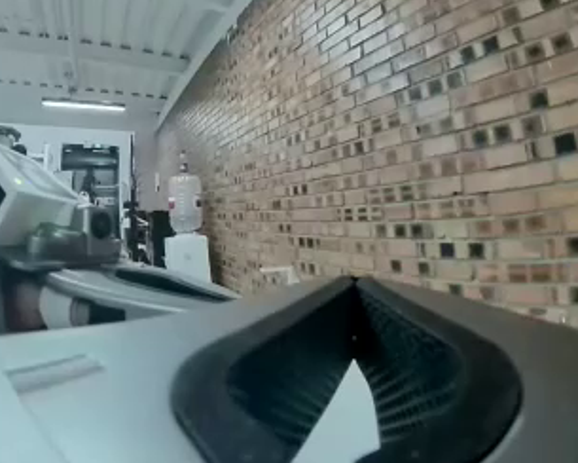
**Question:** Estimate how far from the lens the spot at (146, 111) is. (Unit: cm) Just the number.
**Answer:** 448.2

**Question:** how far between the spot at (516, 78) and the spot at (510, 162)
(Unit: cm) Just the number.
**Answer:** 21.0

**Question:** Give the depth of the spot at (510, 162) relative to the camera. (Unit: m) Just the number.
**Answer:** 0.542

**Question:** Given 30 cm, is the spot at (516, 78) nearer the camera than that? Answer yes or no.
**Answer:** No.

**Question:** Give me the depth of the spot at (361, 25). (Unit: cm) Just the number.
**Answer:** 83.3

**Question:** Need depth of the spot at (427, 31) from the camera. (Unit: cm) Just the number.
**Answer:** 62.9

